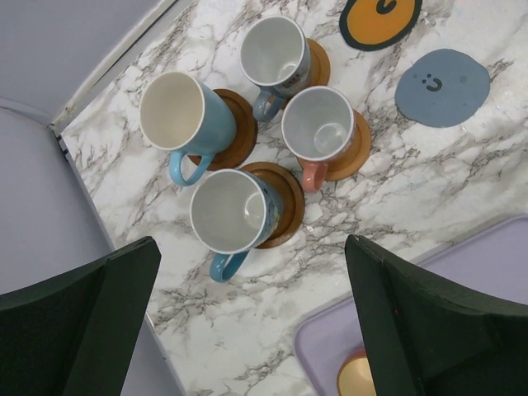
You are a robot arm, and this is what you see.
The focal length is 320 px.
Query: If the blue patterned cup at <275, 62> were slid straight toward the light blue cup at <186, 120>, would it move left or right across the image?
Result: Left
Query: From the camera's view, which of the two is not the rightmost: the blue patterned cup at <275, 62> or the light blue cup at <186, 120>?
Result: The light blue cup
